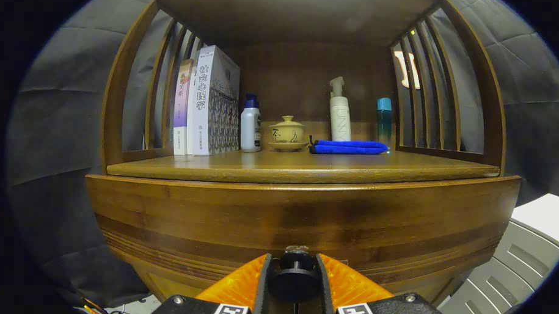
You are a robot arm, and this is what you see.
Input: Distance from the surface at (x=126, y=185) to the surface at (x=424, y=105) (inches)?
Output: 21.3in.
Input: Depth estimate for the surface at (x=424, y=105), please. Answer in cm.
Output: 33.4cm.
